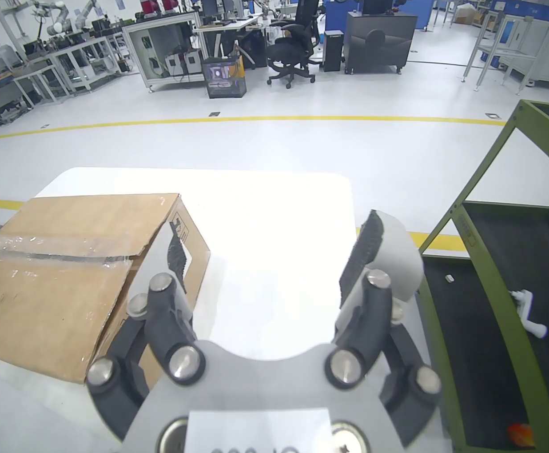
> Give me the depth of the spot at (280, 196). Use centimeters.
52.9
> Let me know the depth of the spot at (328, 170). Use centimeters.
159.4
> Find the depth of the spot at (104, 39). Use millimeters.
3686
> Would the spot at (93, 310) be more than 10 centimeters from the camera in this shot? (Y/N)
Y
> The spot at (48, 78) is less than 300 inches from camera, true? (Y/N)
Y
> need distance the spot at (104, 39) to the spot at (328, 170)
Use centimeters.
540.6
